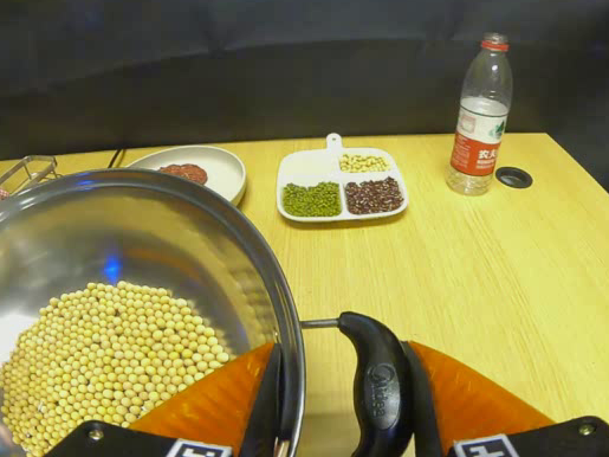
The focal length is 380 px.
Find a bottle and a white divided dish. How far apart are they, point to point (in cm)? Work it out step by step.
Bottle: pixel (486, 83), depth ~ 38.5 cm
White divided dish: pixel (312, 166), depth ~ 51.3 cm
Offset in the image plane ~ 22.1 cm
Depth offset = 51.3 - 38.5 = 12.8 cm
Distance = sqrt(offset in the image plane**2 + depth offset**2) = sqrt(22.1**2 + 12.8**2) = 25.5 cm
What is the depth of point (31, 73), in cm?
47.9
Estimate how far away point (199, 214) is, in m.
0.195
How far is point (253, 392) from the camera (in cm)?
10.1
